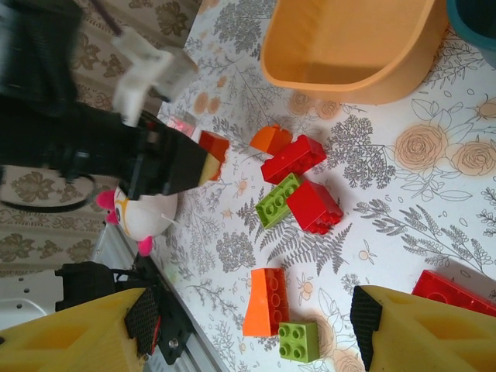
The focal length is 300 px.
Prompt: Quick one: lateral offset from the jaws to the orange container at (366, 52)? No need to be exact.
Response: Right 12 centimeters

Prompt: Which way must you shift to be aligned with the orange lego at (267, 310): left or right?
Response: Right

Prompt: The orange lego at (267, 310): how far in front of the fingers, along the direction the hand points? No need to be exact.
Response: About 14 centimeters

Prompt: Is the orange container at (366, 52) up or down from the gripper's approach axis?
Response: Up

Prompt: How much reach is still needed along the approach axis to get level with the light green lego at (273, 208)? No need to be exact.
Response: About 22 centimeters

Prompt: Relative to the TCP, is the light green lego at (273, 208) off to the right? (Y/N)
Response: Y

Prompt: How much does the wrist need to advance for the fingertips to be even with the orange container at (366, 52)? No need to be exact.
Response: About 26 centimeters

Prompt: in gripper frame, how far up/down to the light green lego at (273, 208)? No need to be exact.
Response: Down 9 centimeters

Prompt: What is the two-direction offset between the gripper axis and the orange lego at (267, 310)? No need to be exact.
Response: Right 2 centimeters, then down 16 centimeters

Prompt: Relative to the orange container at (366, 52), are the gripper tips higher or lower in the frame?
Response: Lower

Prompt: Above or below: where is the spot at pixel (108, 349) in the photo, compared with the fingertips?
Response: Below

